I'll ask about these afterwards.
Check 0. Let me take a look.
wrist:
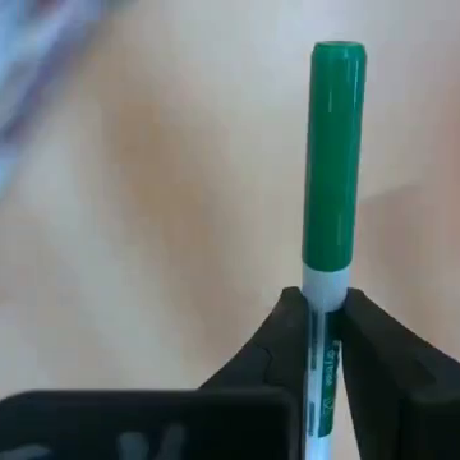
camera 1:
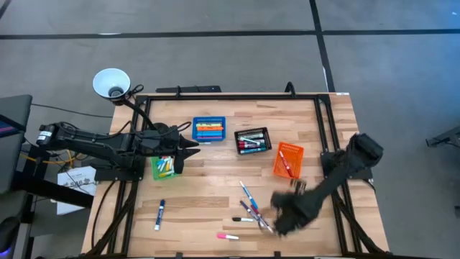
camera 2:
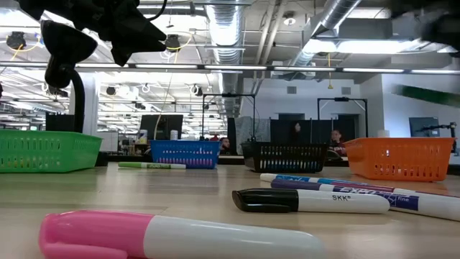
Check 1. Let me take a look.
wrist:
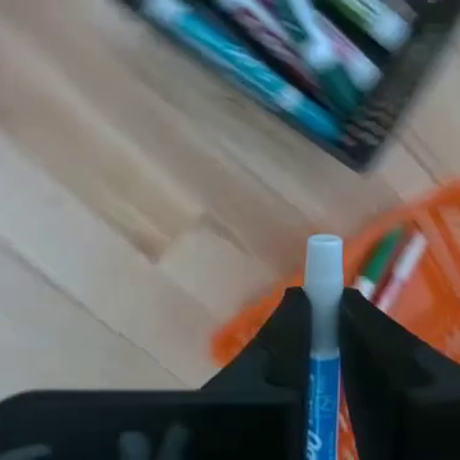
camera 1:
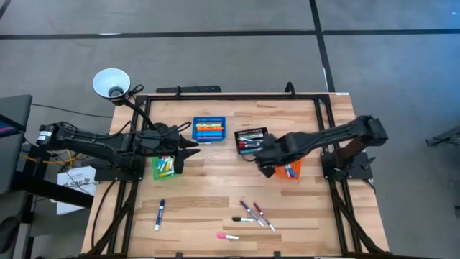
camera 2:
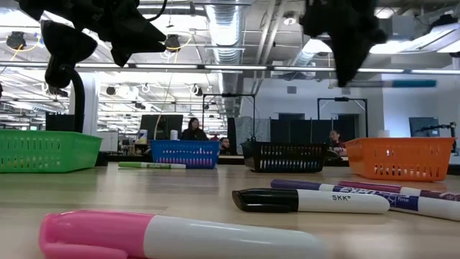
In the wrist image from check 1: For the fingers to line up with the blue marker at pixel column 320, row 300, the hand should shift 2 millimeters left.
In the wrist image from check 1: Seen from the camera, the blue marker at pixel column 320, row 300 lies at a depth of 98 millimeters.
